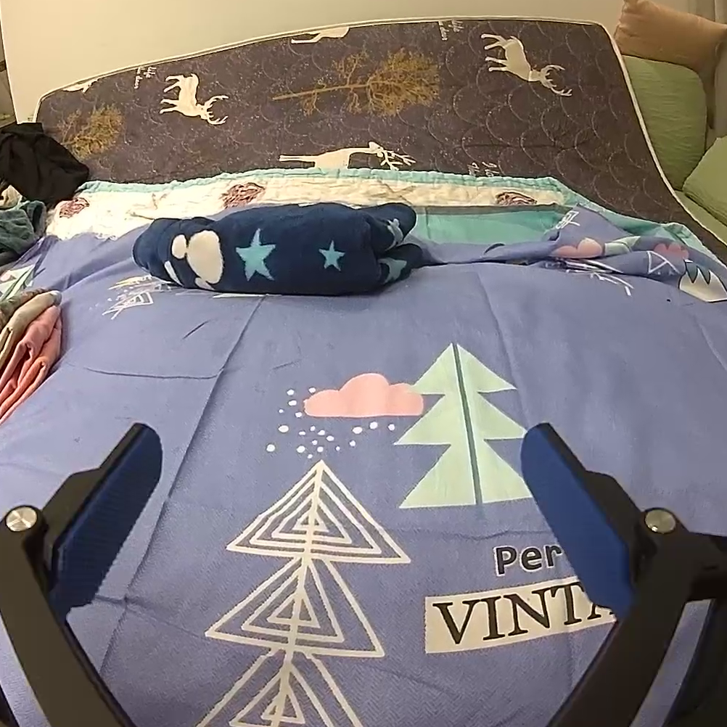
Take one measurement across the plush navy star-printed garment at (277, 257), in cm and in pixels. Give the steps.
Physical size ≈ 10.1 cm
Edge pixels: (277, 206), (277, 293)
Size in pixels = 293 − 206 = 87 px
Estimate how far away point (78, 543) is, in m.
0.07
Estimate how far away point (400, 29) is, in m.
1.11
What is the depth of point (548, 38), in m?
1.03
